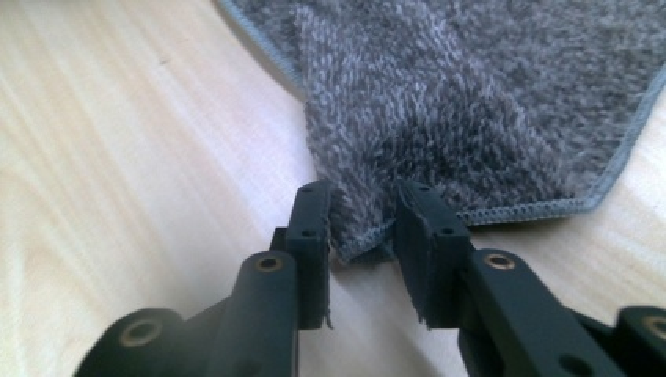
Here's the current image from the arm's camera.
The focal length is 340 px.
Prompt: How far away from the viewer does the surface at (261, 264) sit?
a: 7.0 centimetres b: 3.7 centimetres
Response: a

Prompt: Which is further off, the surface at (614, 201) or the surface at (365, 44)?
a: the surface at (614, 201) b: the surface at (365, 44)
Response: b

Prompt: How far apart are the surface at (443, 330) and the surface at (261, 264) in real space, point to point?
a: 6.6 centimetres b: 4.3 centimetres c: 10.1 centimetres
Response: a

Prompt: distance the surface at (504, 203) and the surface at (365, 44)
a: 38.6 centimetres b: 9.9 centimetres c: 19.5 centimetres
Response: b

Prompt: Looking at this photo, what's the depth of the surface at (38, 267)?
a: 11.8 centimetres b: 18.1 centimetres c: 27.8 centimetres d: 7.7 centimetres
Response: a

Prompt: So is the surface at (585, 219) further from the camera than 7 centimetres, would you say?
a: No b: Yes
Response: b

